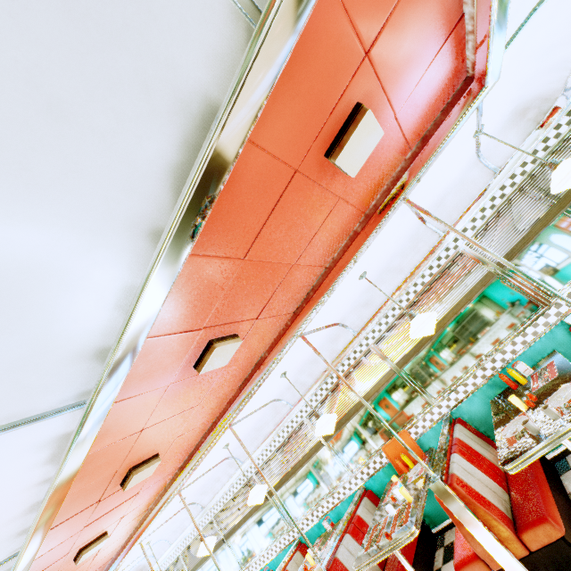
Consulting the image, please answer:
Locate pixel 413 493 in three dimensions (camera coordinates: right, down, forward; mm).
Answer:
(1567, 2550, 3494)

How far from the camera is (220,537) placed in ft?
22.1

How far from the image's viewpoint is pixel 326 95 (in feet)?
4.88

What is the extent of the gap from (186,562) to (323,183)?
10.1 m

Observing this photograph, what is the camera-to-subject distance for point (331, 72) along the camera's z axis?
1.42m

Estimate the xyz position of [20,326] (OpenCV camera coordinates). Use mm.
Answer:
(-1007, 157, 1083)

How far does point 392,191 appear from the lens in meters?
2.67

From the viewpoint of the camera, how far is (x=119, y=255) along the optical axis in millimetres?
1165

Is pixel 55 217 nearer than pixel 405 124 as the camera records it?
Yes

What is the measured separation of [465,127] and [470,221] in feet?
5.24

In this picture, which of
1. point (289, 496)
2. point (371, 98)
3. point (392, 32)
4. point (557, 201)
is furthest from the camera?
point (289, 496)

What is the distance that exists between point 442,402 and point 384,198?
10.6 ft

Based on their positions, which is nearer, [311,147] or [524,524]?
[311,147]

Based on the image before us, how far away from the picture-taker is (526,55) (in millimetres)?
2605

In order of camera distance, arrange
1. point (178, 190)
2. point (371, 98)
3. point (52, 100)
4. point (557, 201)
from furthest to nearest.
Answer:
point (557, 201)
point (371, 98)
point (178, 190)
point (52, 100)

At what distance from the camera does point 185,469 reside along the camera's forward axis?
438 centimetres

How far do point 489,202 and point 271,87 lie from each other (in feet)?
13.2

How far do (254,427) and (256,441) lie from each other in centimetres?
41

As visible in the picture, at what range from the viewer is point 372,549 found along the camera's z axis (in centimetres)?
321

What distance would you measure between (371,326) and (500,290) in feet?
5.86

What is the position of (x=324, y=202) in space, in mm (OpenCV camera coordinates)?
(296, -629, 2176)

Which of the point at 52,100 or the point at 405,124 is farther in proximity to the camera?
the point at 405,124

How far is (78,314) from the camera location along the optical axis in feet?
4.00
